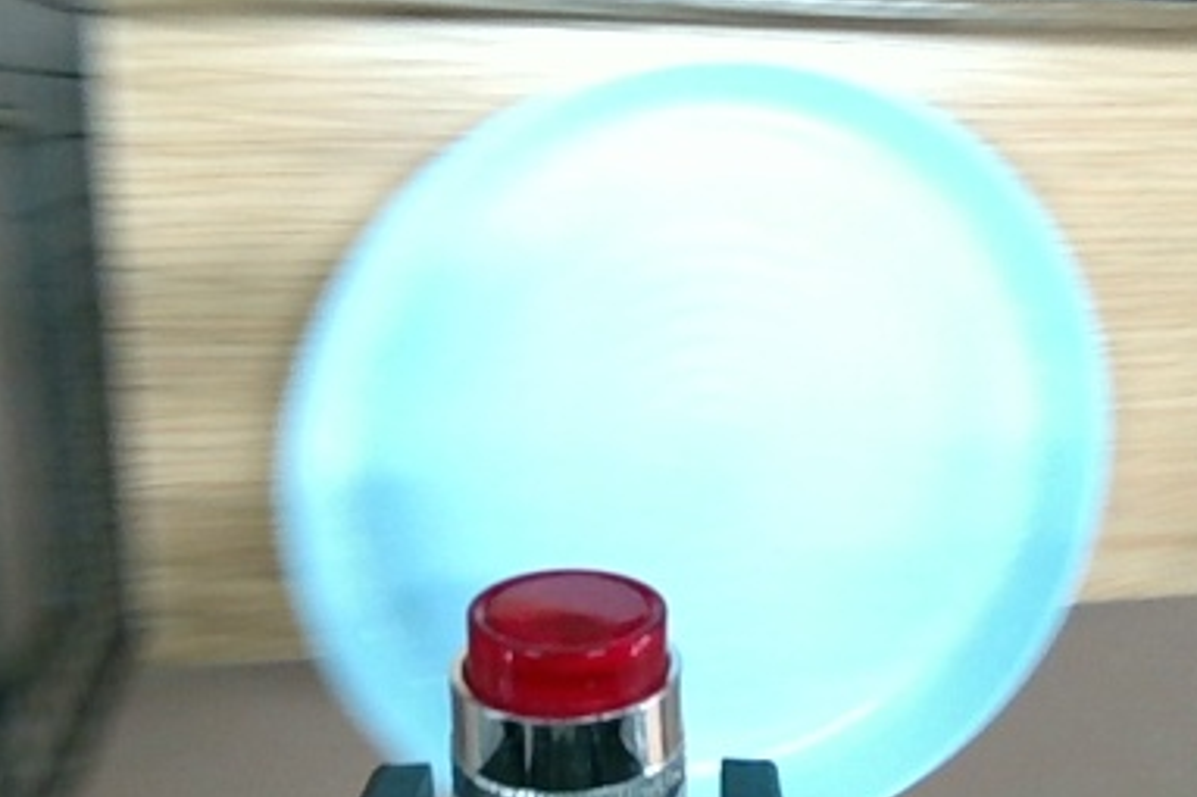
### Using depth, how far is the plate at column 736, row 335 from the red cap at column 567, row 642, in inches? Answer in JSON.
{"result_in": 6}

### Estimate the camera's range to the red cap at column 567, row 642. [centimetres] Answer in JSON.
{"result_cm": 13}

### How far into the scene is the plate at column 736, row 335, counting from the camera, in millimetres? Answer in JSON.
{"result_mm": 291}

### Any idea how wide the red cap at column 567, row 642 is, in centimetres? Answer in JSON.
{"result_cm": 2}

